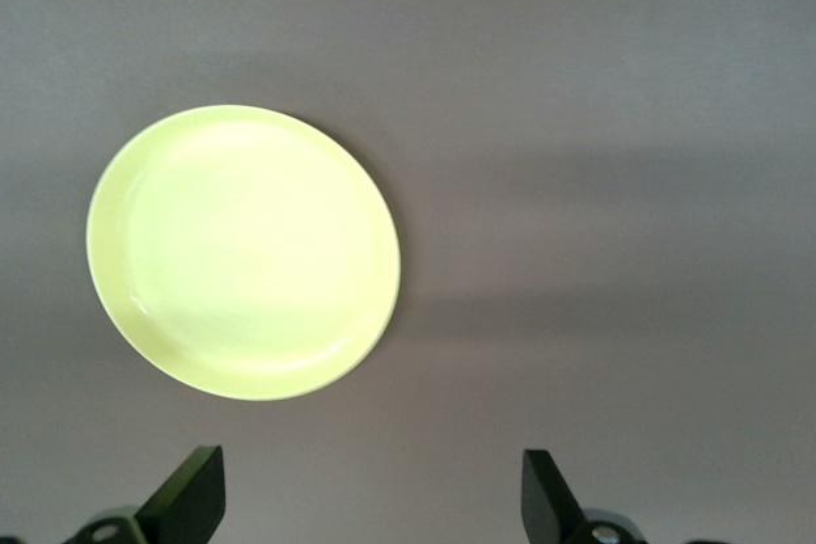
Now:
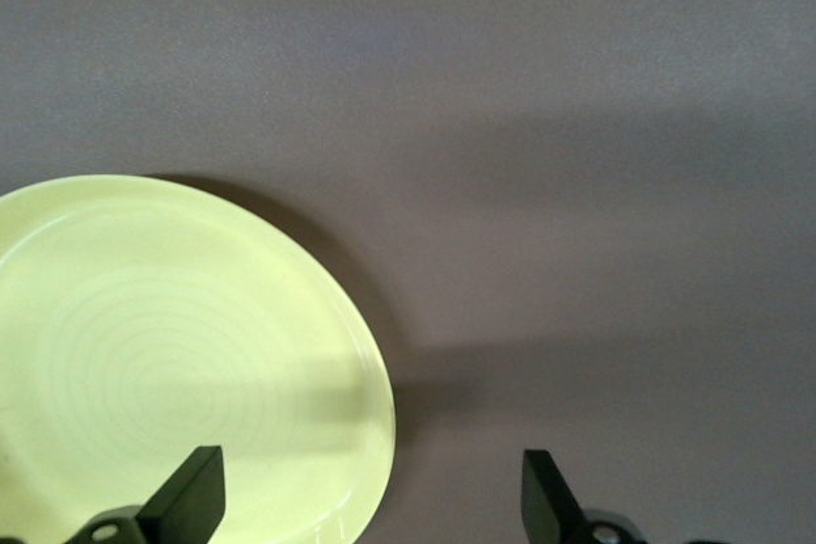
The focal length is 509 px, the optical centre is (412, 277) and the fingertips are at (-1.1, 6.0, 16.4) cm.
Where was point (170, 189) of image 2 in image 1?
[287, 120]
